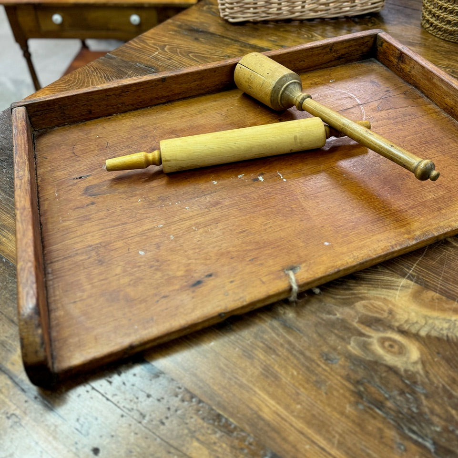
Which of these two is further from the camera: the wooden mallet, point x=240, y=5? Point x=240, y=5.
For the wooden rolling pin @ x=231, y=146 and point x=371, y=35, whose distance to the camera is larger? Point x=371, y=35.
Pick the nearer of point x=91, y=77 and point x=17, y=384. Point x=17, y=384.
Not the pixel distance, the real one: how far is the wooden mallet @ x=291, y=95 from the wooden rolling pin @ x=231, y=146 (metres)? 0.16 meters.
